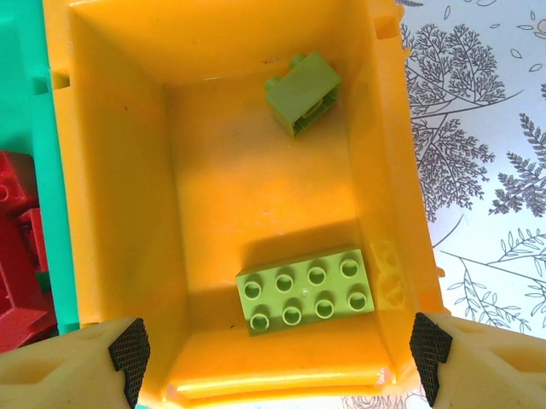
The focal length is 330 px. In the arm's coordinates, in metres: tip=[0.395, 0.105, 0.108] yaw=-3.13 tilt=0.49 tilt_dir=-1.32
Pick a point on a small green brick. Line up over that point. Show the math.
Small green brick: pixel (321, 287)
Spot straight below the gripper: (295, 282)
Gap right in the picture ≈ 0.012 m
Gap up in the picture ≈ -0.003 m
Picture right, in the arm's axes = (cos(yaw), sin(yaw)) = (cos(-3.13), sin(-3.13)) = (-1.000, -0.012)
Picture up, in the arm's axes = (-sin(yaw), cos(yaw)) = (0.012, -1.000)
Move = gap right × picture right + gap up × picture up = 0.012 × (-1.000, -0.012) + (-0.003) × (0.012, -1.000) = (-0.012, 0.003) m
New position = tip + move = (0.395, 0.105) + (-0.012, 0.003) = (0.383, 0.108) m
Distance to move = √((-0.012)² + 0.003²) = 0.012 m
Already lined up (within 0.02 m)? 0.012 < 0.02, so yes
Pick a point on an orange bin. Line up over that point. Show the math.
Orange bin: pixel (190, 189)
Spot straight below the gripper: (295, 282)
Gap right in the picture ≈ -0.059 m
Gap up in the picture ≈ 0.048 m
Picture right, in the arm's axes = (cos(yaw), sin(yaw)) = (cos(-3.13), sin(-3.13)) = (-1.000, -0.012)
Picture up, in the arm's axes = (-sin(yaw), cos(yaw)) = (0.012, -1.000)
Move = gap right × picture right + gap up × picture up = -0.059 × (-1.000, -0.012) + 0.048 × (0.012, -1.000) = (0.060, -0.047) m
New position = tip + move = (0.395, 0.105) + (0.060, -0.047) = (0.455, 0.058) m
Distance to move = √(0.060² + (-0.047)²) = 0.076 m
Already lined up (within 0.02 m)? 0.076 ≥ 0.02, so no
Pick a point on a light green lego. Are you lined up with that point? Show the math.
Light green lego: pixel (300, 97)
Spot straight below the gripper: (295, 282)
Gap right in the picture ≈ 0.004 m
Gap up in the picture ≈ 0.086 m
Picture right, in the arm's axes = (cos(yaw), sin(yaw)) = (cos(-3.13), sin(-3.13)) = (-1.000, -0.012)
Picture up, in the arm's axes = (-sin(yaw), cos(yaw)) = (0.012, -1.000)
Move = gap right × picture right + gap up × picture up = 0.004 × (-1.000, -0.012) + 0.086 × (0.012, -1.000) = (-0.003, -0.086) m
New position = tip + move = (0.395, 0.105) + (-0.003, -0.086) = (0.392, 0.019) m
Distance to move = √((-0.003)² + (-0.086)²) = 0.086 m
Lined up (within 0.02 m)? 0.086 ≥ 0.02, so no
